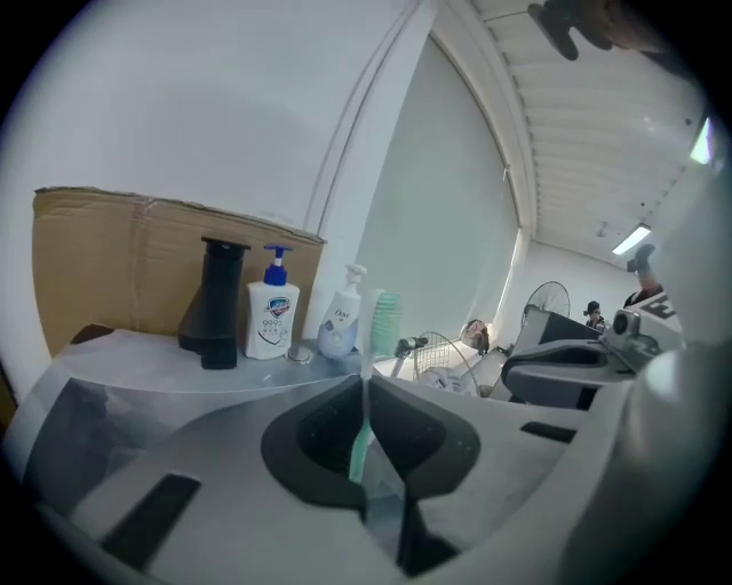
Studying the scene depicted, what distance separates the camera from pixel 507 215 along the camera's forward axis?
67.22 inches

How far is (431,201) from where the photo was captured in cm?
82.8

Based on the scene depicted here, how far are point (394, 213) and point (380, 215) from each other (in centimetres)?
8.0

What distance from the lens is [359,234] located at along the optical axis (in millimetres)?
373

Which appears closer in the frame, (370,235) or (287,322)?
(287,322)

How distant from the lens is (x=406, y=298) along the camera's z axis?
0.953 metres

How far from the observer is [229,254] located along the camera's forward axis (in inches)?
6.21

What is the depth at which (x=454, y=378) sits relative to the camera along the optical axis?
2.649 feet

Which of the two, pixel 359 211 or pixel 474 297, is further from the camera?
pixel 474 297

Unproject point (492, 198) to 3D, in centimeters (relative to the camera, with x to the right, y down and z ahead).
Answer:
(122.1, -90.1, 129.8)

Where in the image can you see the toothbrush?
(386, 317)

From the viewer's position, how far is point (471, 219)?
1.145 metres

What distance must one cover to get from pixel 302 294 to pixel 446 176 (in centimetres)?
104.1

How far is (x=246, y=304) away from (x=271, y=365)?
98mm

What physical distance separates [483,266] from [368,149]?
172.3cm

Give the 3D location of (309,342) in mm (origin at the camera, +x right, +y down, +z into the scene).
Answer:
(-108, 99, 326)

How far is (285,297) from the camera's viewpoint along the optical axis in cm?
22.8

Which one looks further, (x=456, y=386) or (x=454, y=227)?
(x=454, y=227)
